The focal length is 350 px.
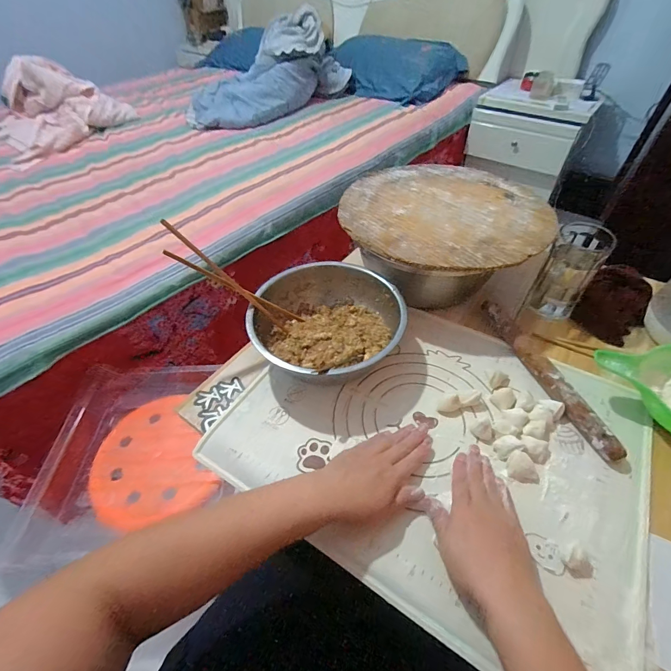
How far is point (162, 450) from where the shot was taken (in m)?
0.696

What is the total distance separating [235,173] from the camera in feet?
3.587

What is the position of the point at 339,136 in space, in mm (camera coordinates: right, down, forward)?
(15, -752, 1309)

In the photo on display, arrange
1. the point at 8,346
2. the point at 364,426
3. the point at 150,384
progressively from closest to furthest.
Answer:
the point at 364,426, the point at 8,346, the point at 150,384

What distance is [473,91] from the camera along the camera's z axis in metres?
1.610

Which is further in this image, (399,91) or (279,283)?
(399,91)

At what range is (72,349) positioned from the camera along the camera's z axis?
2.278 feet

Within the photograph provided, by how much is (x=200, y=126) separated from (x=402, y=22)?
1224mm

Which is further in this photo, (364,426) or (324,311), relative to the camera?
(324,311)

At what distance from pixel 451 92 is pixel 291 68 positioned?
73.9cm

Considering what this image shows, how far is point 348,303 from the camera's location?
2.002 feet

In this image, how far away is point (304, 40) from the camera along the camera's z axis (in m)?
1.405

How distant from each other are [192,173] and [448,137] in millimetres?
1112

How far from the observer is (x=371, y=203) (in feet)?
2.051

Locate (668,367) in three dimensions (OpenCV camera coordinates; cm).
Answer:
(46.7, 4.5, 48.7)

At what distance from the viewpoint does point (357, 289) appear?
0.603 meters

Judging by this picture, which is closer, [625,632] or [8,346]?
[625,632]

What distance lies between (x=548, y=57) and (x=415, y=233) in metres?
1.749

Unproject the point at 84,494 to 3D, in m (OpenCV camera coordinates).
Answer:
(-0.464, 0.294, 0.641)

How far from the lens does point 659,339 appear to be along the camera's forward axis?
546 millimetres

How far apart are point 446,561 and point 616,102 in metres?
2.075

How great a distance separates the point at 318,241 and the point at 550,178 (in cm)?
112.6

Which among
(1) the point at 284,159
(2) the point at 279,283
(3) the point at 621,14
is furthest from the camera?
(3) the point at 621,14
